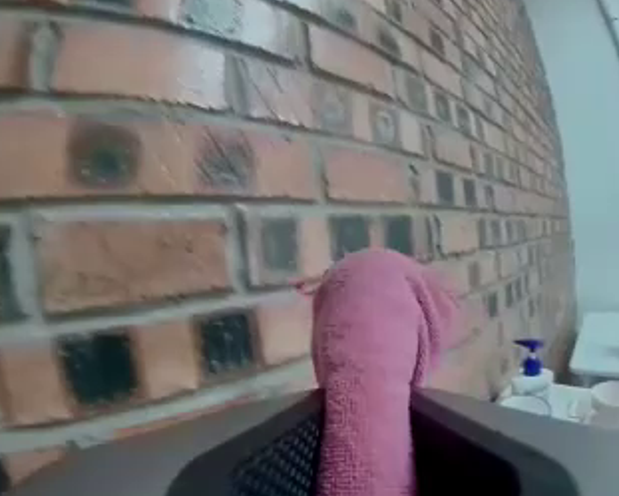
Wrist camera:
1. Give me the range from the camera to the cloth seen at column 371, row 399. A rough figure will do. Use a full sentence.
The estimated depth of the cloth seen at column 371, row 399 from the camera is 89 mm.
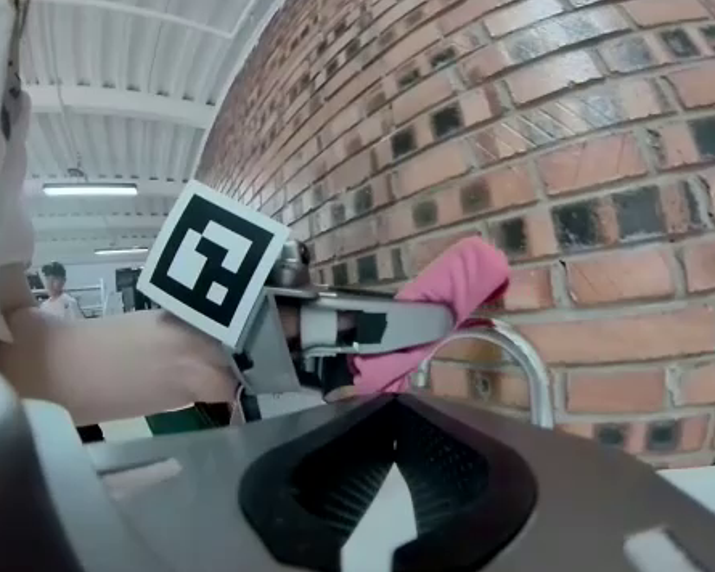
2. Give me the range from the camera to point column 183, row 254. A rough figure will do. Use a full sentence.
The estimated depth of point column 183, row 254 from the camera is 110 mm.
